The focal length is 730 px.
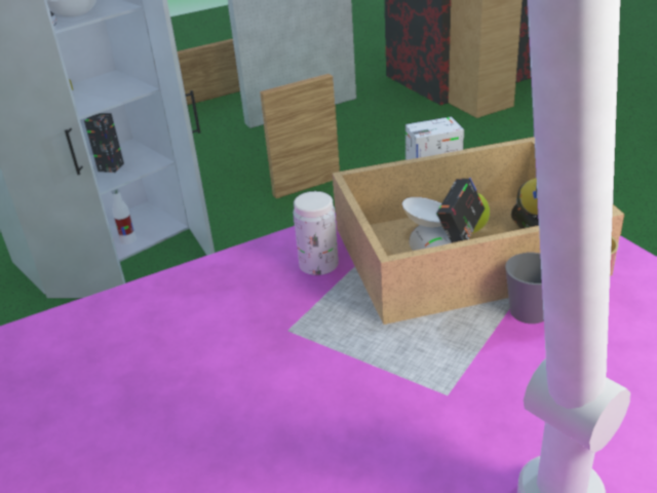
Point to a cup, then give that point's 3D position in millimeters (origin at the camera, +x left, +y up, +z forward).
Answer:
[523, 292], at (-291, -68, 1093)

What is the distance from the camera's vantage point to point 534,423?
96.7cm

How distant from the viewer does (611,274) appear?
1.217 meters

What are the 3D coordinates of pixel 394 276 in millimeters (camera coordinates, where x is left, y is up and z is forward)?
(-100, -46, 1108)

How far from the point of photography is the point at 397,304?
1.139 m

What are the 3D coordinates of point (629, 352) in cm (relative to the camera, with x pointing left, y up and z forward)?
(-43.9, -15.5, 106.5)

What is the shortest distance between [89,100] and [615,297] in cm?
195.2

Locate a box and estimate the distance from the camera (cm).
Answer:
(460, 211), 118.4 cm

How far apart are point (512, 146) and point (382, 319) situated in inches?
18.15

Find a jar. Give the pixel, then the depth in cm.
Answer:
(315,233), 122.1 cm

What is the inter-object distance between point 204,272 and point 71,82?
1.592m

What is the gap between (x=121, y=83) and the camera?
103.62 inches

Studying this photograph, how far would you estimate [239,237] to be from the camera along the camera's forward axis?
2.803 metres

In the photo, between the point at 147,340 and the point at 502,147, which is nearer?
the point at 147,340

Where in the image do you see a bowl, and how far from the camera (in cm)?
(422, 212), 128.5 cm

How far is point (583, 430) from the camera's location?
2.381 ft

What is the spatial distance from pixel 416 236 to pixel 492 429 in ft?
1.297

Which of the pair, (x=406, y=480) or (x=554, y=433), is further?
(x=406, y=480)

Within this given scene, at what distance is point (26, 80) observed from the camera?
2.100 metres

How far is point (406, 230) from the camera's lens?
1371 millimetres

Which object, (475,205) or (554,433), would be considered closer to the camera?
(554,433)
